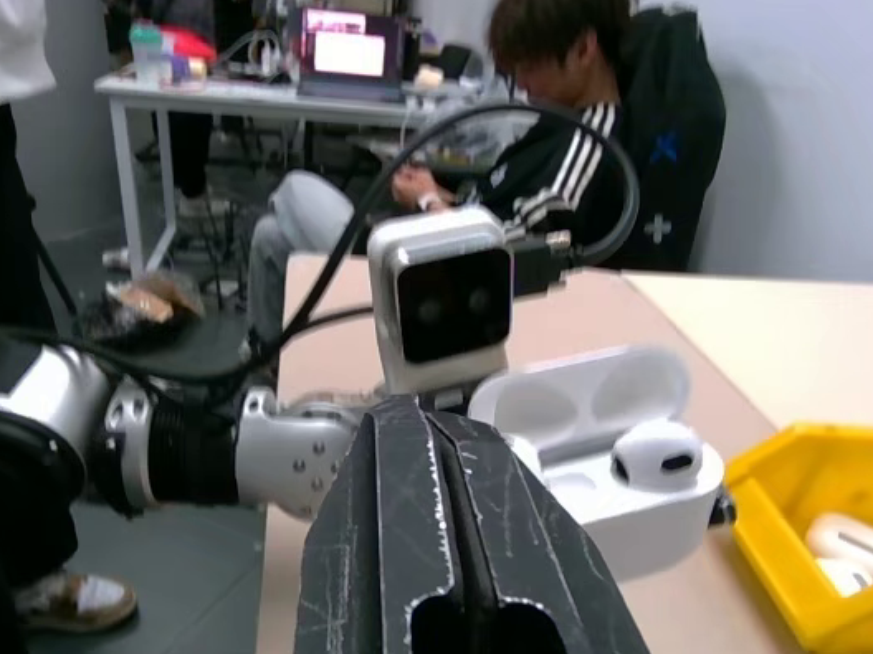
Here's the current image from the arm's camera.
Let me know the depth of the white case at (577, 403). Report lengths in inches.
6.1
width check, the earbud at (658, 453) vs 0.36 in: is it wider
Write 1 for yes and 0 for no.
1
